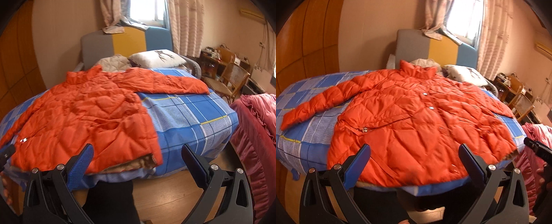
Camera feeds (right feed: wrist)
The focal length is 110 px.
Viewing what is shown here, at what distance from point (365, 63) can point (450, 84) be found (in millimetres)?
1328

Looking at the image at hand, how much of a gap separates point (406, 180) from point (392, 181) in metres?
0.022

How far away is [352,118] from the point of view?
0.220 m

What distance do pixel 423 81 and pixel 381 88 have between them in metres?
0.214

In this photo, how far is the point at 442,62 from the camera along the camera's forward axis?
1.124m

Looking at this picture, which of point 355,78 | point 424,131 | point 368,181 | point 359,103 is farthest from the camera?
point 355,78

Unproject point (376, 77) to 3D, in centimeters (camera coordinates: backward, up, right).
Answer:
(-40.9, 16.0, -15.9)

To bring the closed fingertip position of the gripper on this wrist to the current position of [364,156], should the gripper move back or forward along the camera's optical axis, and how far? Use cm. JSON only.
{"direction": "back", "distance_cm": 3.6}

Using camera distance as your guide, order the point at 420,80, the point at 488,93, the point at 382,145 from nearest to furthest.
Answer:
the point at 382,145 → the point at 420,80 → the point at 488,93

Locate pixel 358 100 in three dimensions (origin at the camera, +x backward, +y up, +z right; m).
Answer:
(-0.282, 0.044, -0.164)

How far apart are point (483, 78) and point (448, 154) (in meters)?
1.237

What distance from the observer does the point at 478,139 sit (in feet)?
0.788

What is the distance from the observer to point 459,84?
0.515 m

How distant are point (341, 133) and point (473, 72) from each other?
125.2 cm

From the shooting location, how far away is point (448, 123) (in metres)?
0.272

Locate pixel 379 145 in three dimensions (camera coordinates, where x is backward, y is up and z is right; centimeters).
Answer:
(-18.5, -5.6, -6.3)

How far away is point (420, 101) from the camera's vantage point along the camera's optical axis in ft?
1.149

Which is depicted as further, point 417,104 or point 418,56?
point 418,56

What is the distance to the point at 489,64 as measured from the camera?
126.0 centimetres

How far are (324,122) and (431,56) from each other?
3.898 feet

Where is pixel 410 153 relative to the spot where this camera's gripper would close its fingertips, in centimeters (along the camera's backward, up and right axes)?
(-5.7, -3.5, -0.6)

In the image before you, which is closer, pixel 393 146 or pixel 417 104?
pixel 393 146

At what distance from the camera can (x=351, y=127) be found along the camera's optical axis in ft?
0.644

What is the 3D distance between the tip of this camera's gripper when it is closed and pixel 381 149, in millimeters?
80

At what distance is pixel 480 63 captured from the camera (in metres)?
1.218

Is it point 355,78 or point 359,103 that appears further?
point 355,78

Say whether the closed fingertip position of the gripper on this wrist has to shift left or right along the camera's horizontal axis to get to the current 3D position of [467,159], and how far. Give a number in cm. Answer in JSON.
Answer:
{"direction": "right", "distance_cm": 5.2}
